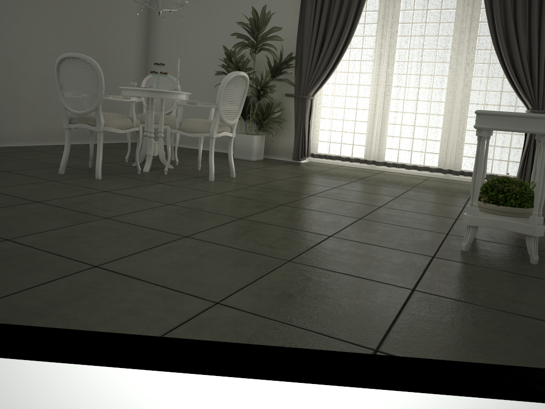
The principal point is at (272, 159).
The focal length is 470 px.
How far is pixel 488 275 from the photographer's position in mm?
2278

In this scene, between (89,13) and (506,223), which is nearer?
(506,223)

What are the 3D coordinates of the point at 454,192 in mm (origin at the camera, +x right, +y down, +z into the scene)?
(1932, 345, 4995)

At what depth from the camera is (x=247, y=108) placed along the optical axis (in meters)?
6.67

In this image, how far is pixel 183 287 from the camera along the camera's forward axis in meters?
1.84

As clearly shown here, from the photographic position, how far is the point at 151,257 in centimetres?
216

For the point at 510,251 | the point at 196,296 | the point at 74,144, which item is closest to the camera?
the point at 196,296

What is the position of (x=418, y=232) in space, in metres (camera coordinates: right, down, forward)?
(0.95, 0.47, 3.04)

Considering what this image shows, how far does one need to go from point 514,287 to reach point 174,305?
1530 mm

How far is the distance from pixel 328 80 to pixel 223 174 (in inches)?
87.7

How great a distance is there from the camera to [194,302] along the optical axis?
1.70 m

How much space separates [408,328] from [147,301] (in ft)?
3.03

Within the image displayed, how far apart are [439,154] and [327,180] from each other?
1715mm

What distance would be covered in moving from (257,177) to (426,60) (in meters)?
2.73

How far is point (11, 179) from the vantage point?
3.76 meters

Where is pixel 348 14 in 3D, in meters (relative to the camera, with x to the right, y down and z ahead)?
(1.00, -1.91, 6.19)

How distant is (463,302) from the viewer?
1904 mm

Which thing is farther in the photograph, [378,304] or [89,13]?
[89,13]

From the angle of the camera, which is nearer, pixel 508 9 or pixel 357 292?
pixel 357 292

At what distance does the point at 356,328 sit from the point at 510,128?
5.09 feet

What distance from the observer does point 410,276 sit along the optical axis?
2.17 meters

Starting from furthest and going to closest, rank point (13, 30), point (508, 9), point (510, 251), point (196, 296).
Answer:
point (13, 30)
point (508, 9)
point (510, 251)
point (196, 296)

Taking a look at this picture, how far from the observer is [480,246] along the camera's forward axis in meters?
2.82
